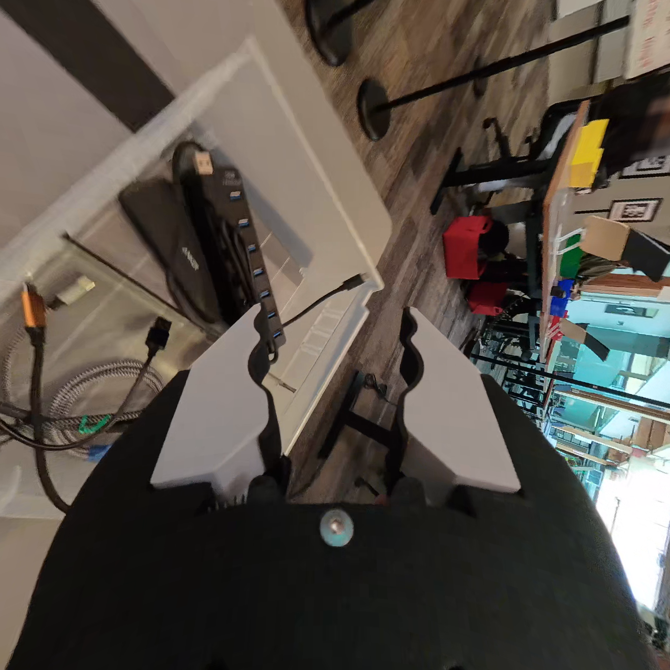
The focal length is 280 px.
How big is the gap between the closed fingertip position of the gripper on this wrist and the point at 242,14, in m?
0.286

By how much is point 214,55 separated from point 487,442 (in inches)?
13.18

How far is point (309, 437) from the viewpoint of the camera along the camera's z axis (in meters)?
1.567

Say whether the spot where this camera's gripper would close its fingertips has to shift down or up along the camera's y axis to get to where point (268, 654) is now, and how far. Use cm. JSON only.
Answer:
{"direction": "down", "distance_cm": 5.7}

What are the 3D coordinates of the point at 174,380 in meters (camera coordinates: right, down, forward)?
(-0.049, 0.014, 0.086)

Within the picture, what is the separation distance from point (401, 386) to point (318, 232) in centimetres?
213.1

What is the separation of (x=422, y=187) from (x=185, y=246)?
1983 millimetres

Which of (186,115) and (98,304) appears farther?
(98,304)

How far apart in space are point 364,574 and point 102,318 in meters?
0.256

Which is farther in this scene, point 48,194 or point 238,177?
point 238,177

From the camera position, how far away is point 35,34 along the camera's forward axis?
16.6 centimetres

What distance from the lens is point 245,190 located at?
10.79 inches

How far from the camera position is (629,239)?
5.302ft

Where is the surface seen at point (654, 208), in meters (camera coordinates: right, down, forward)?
(2.687, -1.067, 2.364)

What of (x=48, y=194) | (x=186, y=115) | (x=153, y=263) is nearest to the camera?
(x=186, y=115)

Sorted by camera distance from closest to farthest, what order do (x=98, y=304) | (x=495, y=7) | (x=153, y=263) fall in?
1. (x=98, y=304)
2. (x=153, y=263)
3. (x=495, y=7)

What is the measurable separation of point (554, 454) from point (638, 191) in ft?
16.508

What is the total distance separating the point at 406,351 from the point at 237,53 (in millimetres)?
193

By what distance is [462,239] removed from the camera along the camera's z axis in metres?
2.128

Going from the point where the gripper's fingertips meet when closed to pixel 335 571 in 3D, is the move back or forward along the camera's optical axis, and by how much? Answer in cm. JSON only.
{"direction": "back", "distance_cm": 10.8}

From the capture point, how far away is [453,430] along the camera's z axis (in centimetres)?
7.2

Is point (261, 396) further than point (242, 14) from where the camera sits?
No

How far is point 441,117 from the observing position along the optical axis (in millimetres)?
1844

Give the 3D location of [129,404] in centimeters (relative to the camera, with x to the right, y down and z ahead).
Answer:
(-17.8, 6.1, 24.3)

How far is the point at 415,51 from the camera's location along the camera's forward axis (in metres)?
1.514

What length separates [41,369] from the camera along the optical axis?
0.183 metres

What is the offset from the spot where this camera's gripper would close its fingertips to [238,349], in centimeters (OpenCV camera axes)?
(-3.5, 2.0, -5.3)
